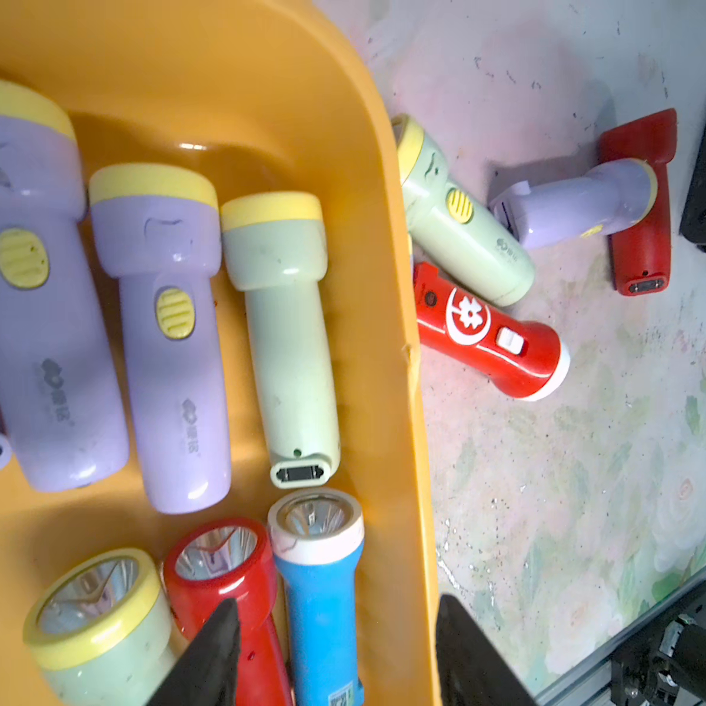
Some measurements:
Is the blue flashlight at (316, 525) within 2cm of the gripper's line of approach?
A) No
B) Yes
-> A
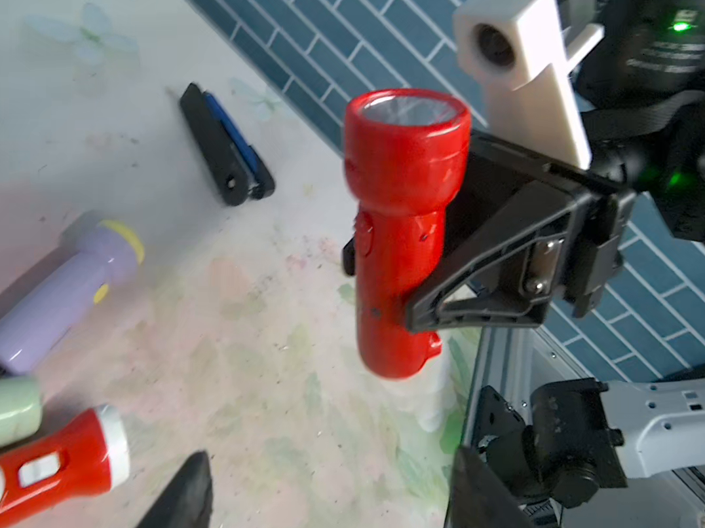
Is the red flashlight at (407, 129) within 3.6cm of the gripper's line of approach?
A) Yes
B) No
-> B
